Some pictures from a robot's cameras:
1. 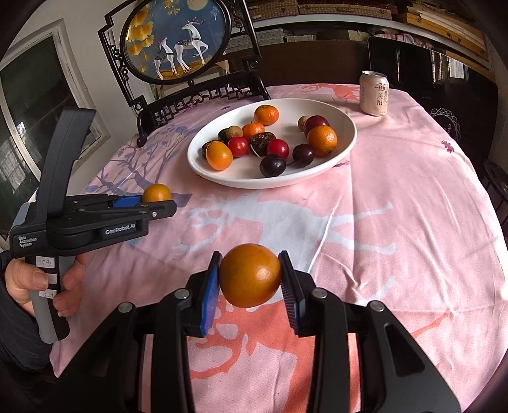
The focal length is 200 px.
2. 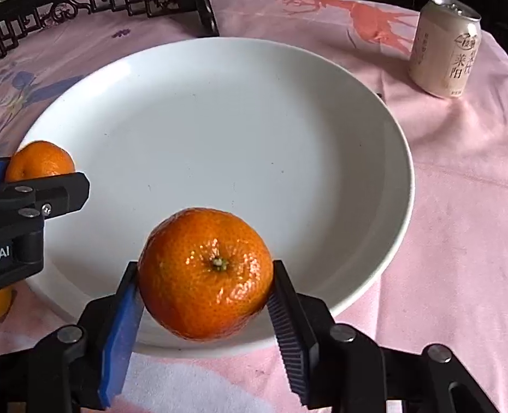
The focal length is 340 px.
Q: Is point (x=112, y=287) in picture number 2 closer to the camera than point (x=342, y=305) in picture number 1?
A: No
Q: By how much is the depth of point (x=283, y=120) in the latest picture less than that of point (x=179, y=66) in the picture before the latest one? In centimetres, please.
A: 15.5 centimeters
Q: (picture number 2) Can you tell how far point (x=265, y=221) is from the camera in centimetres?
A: 19.2 centimeters
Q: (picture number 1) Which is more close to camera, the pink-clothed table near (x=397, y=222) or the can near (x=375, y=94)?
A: The pink-clothed table
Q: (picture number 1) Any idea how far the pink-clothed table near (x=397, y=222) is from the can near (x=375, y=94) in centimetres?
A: 27.9 centimeters
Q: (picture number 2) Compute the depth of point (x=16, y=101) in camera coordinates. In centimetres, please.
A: 27.4 centimeters
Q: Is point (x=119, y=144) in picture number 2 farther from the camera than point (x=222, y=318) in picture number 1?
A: Yes
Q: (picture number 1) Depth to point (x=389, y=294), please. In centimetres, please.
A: 11.7 centimeters
